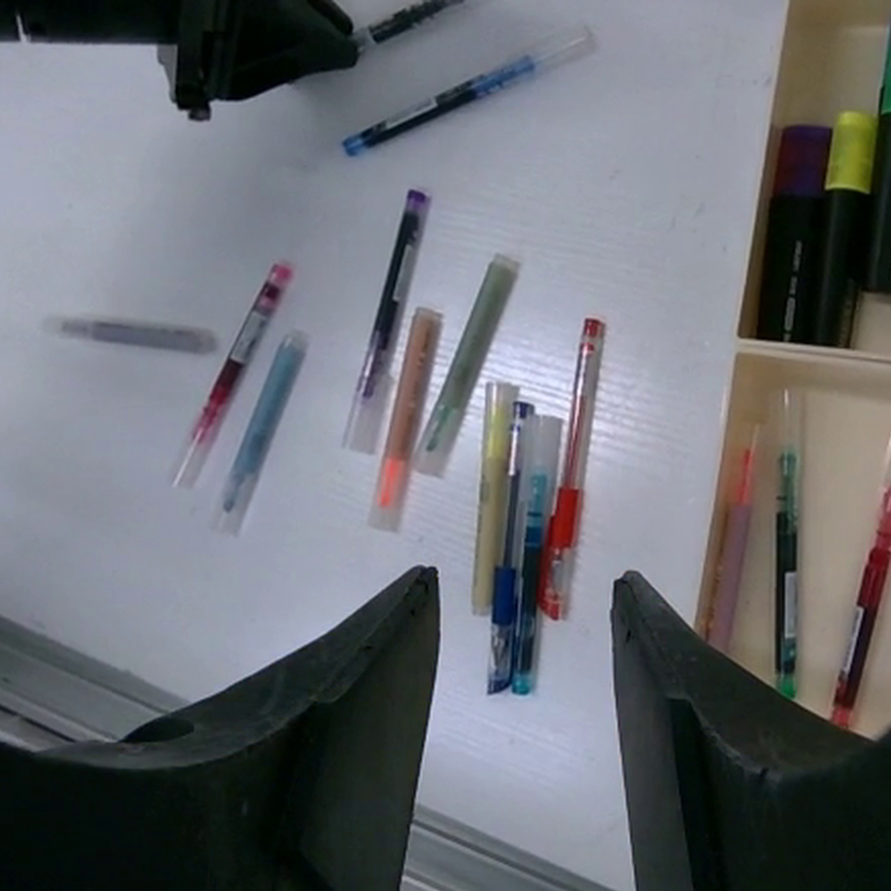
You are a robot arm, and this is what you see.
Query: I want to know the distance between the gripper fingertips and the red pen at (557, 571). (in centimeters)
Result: approx. 24.9cm
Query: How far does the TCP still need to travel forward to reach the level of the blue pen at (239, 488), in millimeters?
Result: approx. 208mm
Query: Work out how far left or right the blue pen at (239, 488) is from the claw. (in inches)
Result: 6.9in to the left
